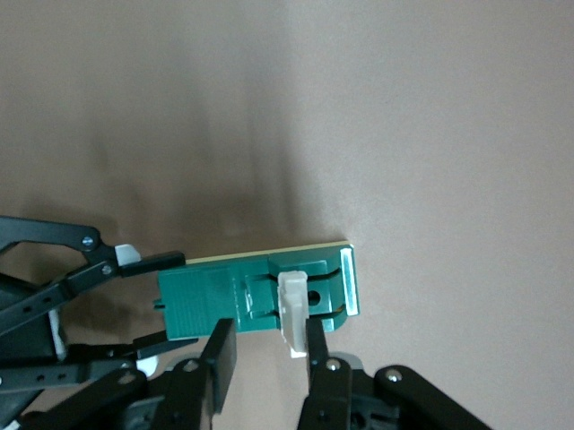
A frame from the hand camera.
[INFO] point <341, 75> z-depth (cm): 22.6
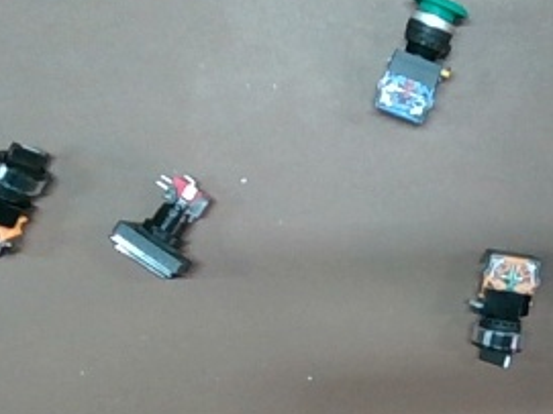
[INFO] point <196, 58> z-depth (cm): 54.9
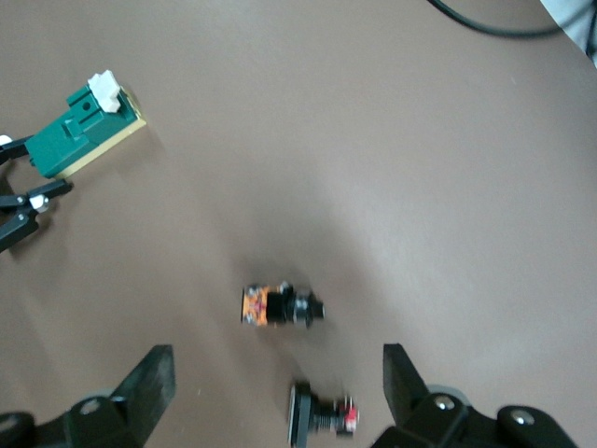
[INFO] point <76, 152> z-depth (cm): 37.7
